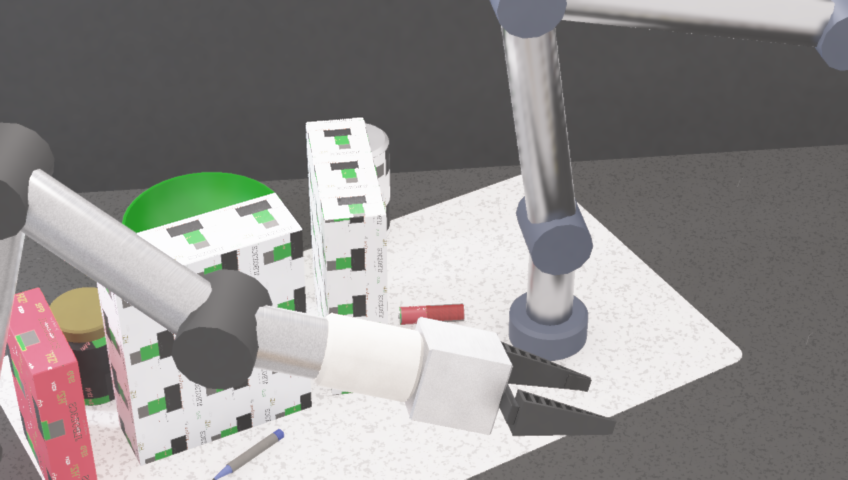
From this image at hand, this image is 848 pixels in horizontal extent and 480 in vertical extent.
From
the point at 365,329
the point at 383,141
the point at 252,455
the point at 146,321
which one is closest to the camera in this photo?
the point at 365,329

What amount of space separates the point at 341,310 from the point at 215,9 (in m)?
0.607

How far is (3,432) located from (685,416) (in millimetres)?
639

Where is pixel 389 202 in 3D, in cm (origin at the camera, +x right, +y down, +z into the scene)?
(-3.7, -4.0, 175.8)

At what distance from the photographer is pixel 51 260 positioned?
1.751 m

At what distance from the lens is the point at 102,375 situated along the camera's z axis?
1549mm

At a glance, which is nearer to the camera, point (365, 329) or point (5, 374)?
point (365, 329)

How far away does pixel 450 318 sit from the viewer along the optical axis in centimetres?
166.1

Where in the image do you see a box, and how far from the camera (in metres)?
(346,223), 1.463 metres

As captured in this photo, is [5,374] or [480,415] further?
[5,374]

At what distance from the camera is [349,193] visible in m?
1.488

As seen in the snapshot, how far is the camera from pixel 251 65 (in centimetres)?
204.7

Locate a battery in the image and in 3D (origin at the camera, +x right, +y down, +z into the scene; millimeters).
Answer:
(432, 312), at (8, 72, 1659)

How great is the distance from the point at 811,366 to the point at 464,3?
66.5 cm

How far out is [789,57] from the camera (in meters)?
2.126

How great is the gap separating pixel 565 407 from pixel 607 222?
2.160 ft

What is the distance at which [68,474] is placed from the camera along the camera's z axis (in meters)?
1.450

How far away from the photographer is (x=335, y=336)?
114.9 centimetres

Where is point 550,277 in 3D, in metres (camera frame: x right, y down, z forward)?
(0.120, 0.036, 1.577)
